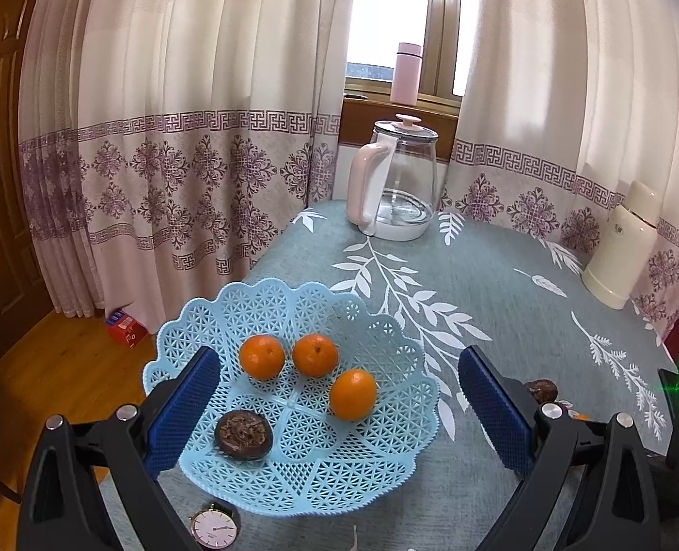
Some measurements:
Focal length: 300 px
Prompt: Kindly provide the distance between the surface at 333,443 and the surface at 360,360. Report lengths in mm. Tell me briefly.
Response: 87 millimetres or so.

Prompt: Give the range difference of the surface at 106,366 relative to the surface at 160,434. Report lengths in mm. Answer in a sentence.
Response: That's about 865 millimetres.

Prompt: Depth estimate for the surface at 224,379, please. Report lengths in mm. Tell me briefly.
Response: 235 millimetres from the camera.

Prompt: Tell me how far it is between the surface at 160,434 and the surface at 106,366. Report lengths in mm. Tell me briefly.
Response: Close to 1313 millimetres.

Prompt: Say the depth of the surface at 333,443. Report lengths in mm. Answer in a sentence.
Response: It's 210 millimetres away.

